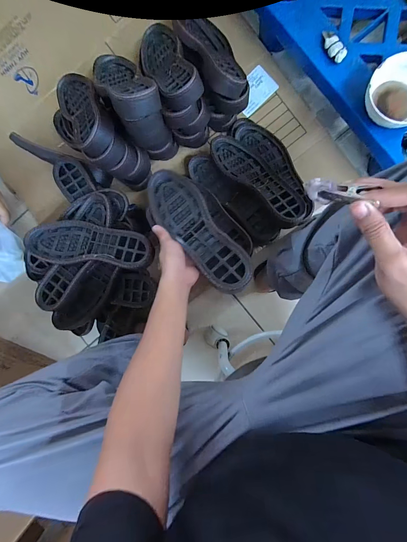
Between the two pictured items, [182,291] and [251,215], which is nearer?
[182,291]

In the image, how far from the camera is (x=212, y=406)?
0.341 m

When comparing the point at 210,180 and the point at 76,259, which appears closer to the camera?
the point at 76,259

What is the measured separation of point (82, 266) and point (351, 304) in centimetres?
49.8

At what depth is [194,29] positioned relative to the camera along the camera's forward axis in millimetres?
578

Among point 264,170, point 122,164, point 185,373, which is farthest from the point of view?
point 185,373

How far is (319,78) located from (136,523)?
2.335ft

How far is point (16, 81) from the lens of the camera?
705 millimetres

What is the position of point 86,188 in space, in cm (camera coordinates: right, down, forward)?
(-26.8, -19.1, 60.4)

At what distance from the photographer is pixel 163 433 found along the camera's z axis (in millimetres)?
281

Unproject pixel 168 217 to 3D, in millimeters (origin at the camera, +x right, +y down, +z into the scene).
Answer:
(-65, -98, 484)

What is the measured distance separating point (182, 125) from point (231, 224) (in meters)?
0.245

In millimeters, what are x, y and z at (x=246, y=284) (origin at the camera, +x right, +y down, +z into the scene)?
(67, 21, 413)

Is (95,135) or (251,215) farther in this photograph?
(251,215)

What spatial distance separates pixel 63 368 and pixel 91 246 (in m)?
0.242

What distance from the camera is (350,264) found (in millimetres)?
297

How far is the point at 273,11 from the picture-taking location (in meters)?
0.514

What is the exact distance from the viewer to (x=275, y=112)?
2.098 feet

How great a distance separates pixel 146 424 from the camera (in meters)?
0.273

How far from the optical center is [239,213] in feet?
2.012

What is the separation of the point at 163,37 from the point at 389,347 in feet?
2.353

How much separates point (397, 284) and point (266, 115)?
0.578 meters

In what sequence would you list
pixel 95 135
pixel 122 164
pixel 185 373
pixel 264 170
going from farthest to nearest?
1. pixel 185 373
2. pixel 264 170
3. pixel 122 164
4. pixel 95 135
